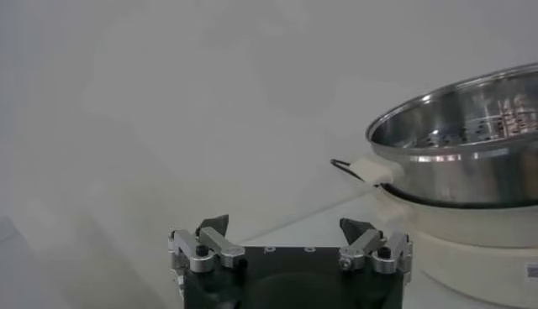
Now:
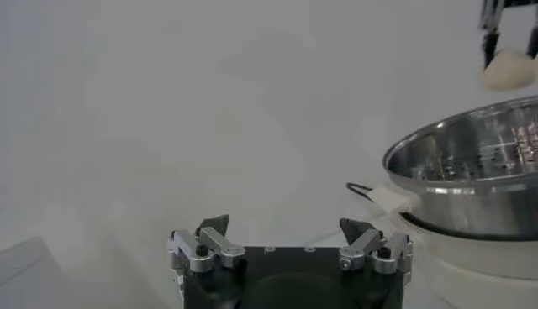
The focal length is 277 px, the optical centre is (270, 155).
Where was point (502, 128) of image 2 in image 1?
[488, 101]
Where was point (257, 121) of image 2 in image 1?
[239, 95]
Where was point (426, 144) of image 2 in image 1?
[412, 117]
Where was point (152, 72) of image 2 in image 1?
[127, 41]
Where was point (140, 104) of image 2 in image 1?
[115, 76]
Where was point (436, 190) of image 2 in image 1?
[419, 158]
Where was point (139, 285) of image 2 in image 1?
[118, 266]
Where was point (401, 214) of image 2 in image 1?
[382, 186]
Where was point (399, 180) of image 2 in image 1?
[382, 150]
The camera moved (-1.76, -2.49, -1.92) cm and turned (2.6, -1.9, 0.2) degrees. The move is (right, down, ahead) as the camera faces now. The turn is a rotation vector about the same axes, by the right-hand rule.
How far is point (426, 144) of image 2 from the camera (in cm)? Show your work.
Same point in image 1: (412, 117)
Lens distortion: small
With the camera's turn undone = (412, 117) rotated by (-2.6, 1.9, -0.2) degrees = (423, 129)
Disparity in y = 129 - 144 = -15 px
Pixels from centre = 129 - 155 = -26 px
Depth = (focal length * move down - pixels from centre * move ahead) / disparity = (277 * (-2.49) - (-26) * (-1.92)) / (-15) = (-689.73 - 49.92) / (-15) = -739.65 / (-15) = 49.3 cm
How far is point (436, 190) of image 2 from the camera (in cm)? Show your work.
Same point in image 1: (419, 158)
Lens distortion: small
With the camera's turn undone = (419, 158) rotated by (-2.6, 1.9, -0.2) degrees = (431, 170)
Disparity in y = 170 - 190 = -20 px
Pixels from centre = 170 - 155 = 15 px
Depth = (focal length * move down - pixels from centre * move ahead) / disparity = (277 * (-2.49) - 15 * (-1.92)) / (-20) = (-689.73 - (-28.8)) / (-20) = -660.93 / (-20) = 33.0 cm
